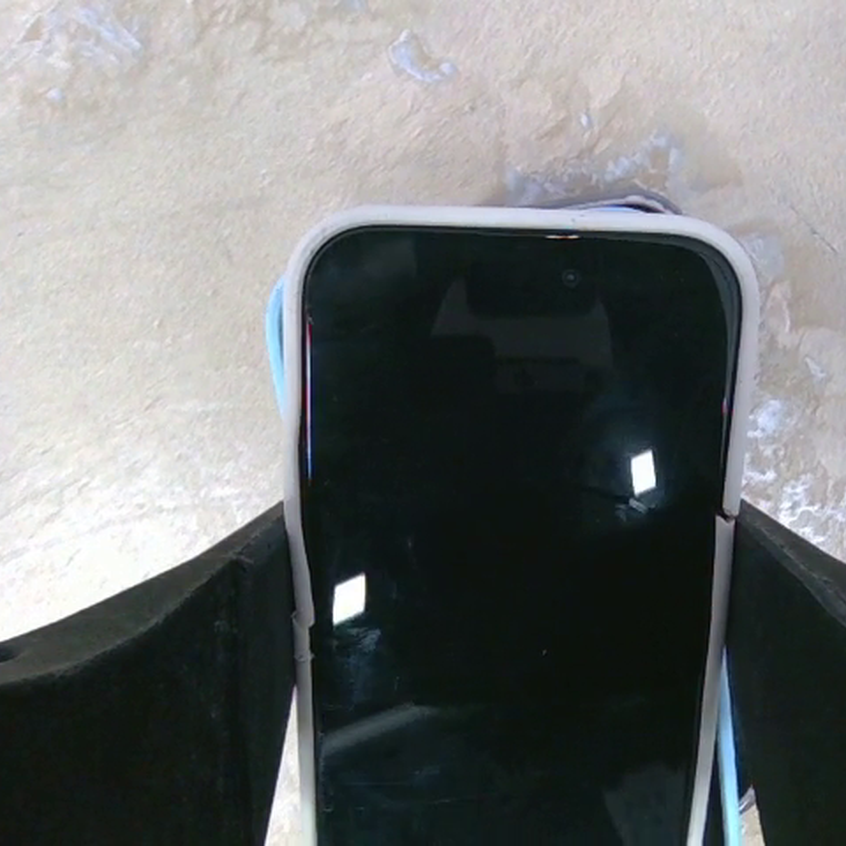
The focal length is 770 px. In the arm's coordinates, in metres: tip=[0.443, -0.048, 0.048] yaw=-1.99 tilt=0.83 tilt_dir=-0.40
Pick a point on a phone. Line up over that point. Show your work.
Phone: pixel (522, 351)
Spot straight below the gripper: (515, 513)
Error right in the picture ≈ 0.002 m
Error up in the picture ≈ 0.030 m
Picture right, in the arm's axes = (cos(yaw), sin(yaw)) = (cos(-1.99), sin(-1.99)) = (-0.407, -0.913)
Picture up, in the arm's axes = (-sin(yaw), cos(yaw)) = (0.913, -0.407)
Move = error right × picture right + error up × picture up = 0.002 × (-0.407, -0.913) + 0.030 × (0.913, -0.407) = (0.027, -0.014) m
New position = tip + move = (0.443, -0.048) + (0.027, -0.014) = (0.470, -0.062) m
Length of the move = √(0.027² + (-0.014)²) = 0.030 m
Lined up already (within 0.02 m)? 0.030 ≥ 0.02, so no
